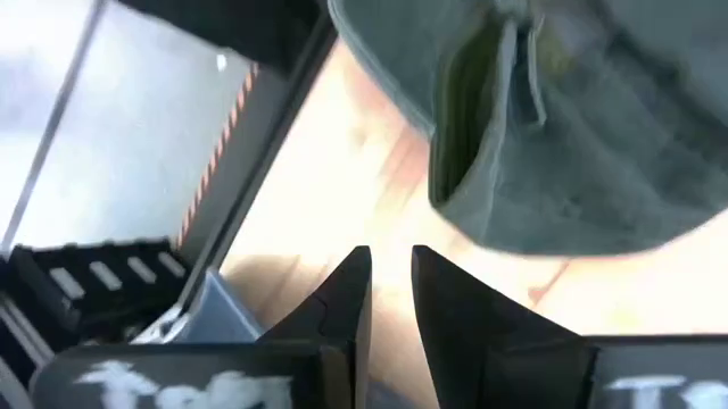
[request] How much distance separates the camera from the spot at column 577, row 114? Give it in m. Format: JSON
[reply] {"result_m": 0.179}
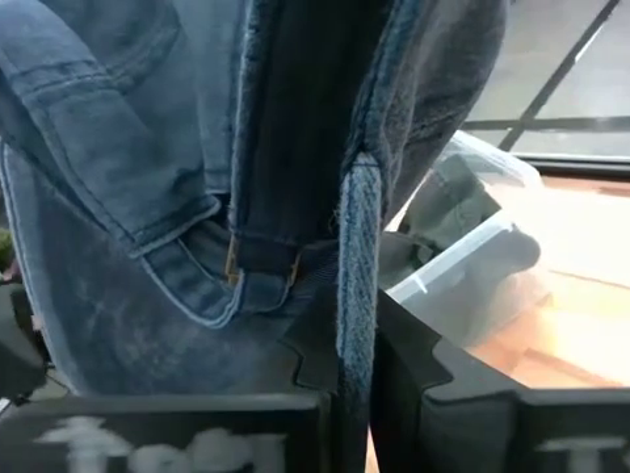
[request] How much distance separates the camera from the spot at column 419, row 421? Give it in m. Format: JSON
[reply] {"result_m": 0.062}
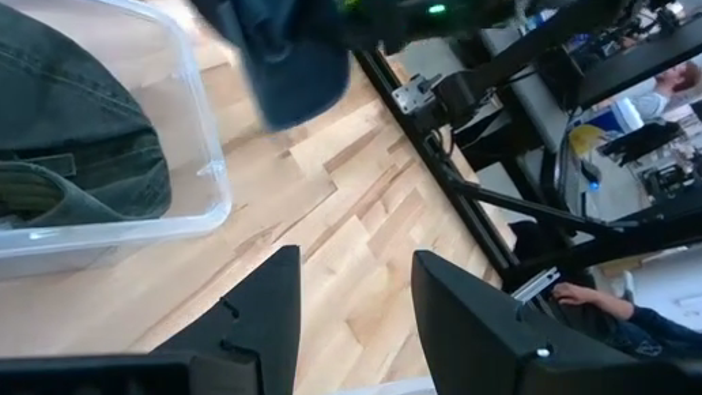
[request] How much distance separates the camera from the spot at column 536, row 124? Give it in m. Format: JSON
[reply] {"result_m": 1.131}
